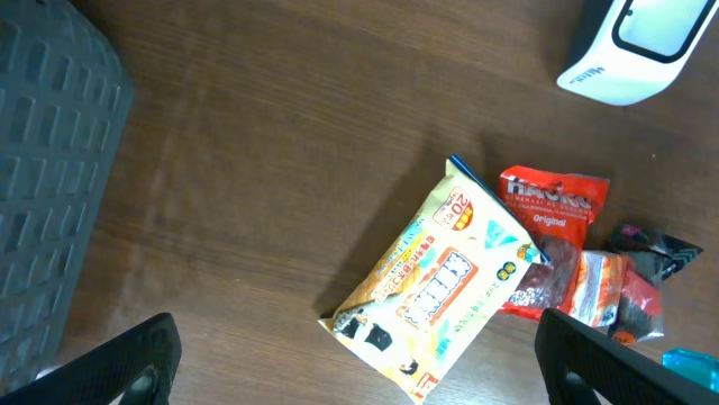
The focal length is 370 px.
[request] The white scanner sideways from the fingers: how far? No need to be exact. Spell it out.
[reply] Ten inches to the right.
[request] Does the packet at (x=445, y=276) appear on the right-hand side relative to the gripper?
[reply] Yes.
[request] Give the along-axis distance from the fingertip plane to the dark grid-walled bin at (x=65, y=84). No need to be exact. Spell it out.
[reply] Seven inches.
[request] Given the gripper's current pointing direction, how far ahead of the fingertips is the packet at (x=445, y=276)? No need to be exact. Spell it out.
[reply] Eight inches.
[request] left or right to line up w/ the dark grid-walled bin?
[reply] Left.
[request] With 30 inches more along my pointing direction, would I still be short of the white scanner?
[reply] No.
